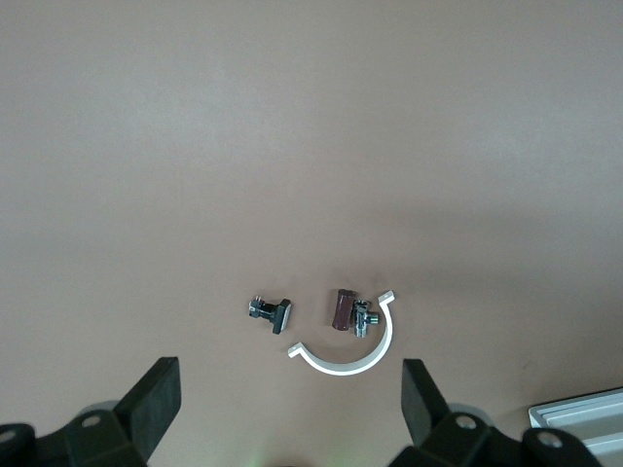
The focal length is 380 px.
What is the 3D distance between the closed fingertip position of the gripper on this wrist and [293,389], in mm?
534

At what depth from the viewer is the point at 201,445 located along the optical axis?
68.4 centimetres

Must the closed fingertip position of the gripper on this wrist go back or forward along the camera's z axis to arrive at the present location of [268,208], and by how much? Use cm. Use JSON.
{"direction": "forward", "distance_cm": 43.0}

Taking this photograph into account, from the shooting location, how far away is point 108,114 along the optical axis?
1.867 feet

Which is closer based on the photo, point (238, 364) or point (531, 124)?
point (531, 124)

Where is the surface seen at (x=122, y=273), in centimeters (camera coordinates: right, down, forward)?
(-31.8, 6.0, 62.1)

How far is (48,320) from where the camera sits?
64.1 centimetres

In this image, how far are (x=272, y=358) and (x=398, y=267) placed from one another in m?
0.265

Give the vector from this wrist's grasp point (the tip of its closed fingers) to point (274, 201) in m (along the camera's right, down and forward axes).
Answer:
(-0.053, -0.118, 0.427)

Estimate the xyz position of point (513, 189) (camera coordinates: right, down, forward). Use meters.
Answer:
(0.308, -0.075, 0.580)

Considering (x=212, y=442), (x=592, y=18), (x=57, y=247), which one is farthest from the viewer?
(x=212, y=442)

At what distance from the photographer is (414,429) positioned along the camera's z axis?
129mm

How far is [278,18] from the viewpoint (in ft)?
1.764

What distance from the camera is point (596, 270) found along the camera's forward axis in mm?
604

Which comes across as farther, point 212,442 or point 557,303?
point 212,442

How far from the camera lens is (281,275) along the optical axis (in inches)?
24.25

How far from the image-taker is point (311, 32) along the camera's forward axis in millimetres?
541

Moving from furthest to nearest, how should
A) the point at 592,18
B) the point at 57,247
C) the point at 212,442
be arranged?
the point at 212,442, the point at 57,247, the point at 592,18

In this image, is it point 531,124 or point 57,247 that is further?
point 57,247

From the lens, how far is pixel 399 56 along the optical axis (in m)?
0.545

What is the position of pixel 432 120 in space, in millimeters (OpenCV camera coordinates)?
(177, -176, 562)

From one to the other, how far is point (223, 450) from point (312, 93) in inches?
25.15

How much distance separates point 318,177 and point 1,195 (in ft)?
1.665

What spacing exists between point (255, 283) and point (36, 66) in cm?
46.2

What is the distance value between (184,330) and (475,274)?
1.615 ft

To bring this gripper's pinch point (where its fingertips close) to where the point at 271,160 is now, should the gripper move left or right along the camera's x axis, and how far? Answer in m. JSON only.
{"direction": "left", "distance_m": 0.056}

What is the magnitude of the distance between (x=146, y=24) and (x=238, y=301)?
43.9cm
